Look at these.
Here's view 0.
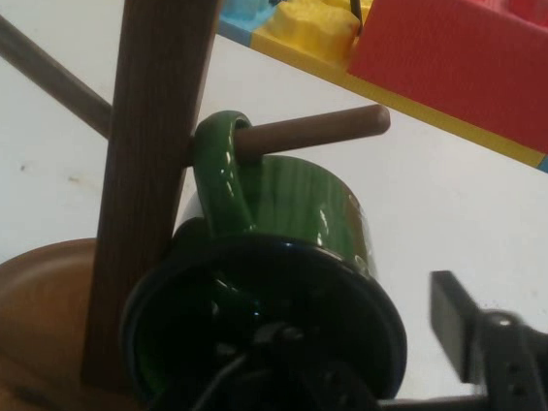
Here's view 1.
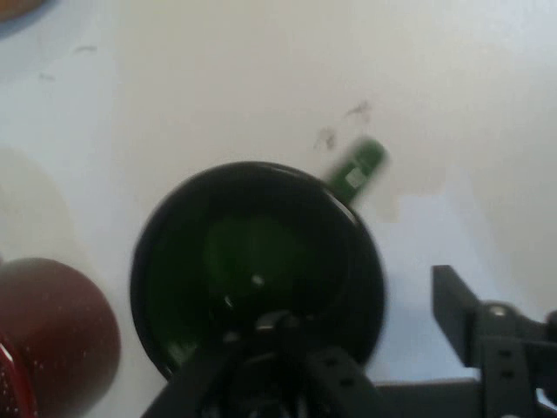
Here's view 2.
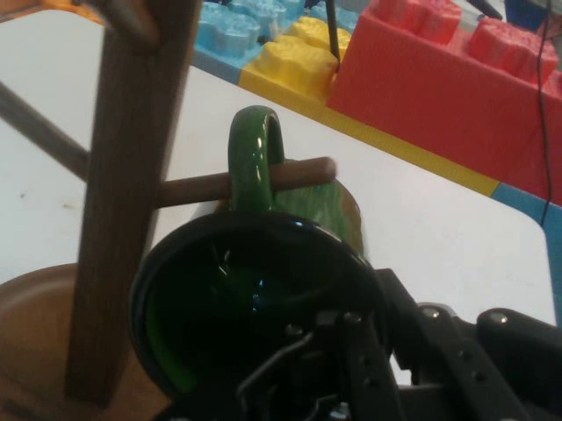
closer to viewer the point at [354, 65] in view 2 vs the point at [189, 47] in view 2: The point at [189, 47] in view 2.
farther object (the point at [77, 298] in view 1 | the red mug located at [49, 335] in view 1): The point at [77, 298] in view 1.
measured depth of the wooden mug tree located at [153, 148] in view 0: 17.3 cm.
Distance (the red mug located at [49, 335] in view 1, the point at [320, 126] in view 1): 15.2 cm.
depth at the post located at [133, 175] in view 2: 17.3 cm.
